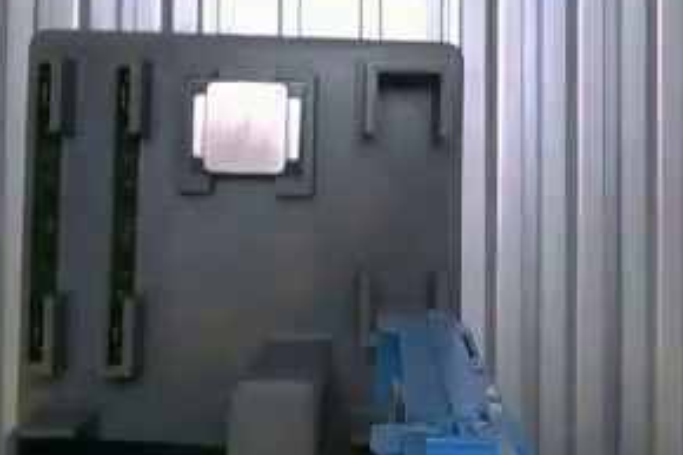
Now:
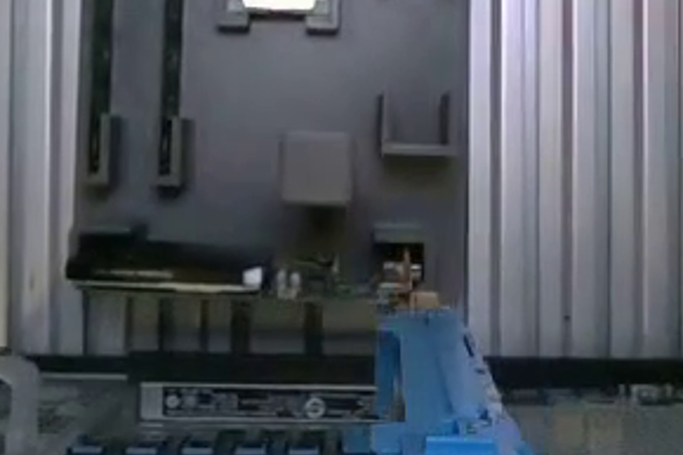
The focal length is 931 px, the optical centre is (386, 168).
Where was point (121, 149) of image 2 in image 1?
[68, 331]
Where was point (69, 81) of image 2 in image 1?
[12, 248]
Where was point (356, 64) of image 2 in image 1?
[333, 232]
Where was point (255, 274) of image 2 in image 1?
out of view
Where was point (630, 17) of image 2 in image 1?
[642, 172]
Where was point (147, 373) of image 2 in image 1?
out of view
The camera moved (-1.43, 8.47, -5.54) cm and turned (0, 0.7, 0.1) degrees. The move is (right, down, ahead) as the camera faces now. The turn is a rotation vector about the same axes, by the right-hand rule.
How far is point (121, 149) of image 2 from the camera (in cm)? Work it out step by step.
In image 1: (68, 331)
Lens distortion: small
Without the rotation = (68, 331) rotated by (0, -0.7, -0.1) degrees = (56, 332)
Shift in y = 332 - 149 = 183 px
Pixels from centre = 332 - 168 = 164 px
Depth = (focal length * move down - pixels from centre * move ahead) / shift = (931 * 8.47 - 164 * (-5.54)) / 183 = (7885.57 - (-908.56)) / 183 = 8794.13 / 183 = 48.1 cm
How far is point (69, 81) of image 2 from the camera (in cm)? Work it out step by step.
In image 1: (12, 248)
Lens distortion: small
Without the rotation = (12, 248) rotated by (0, -0.7, -0.1) degrees = (-1, 249)
Shift in y = 249 - 81 = 168 px
Pixels from centre = 249 - 168 = 81 px
Depth = (focal length * move down - pixels from centre * move ahead) / shift = (931 * 8.47 - 81 * (-5.54)) / 168 = (7885.57 - (-448.74)) / 168 = 8334.31 / 168 = 49.6 cm
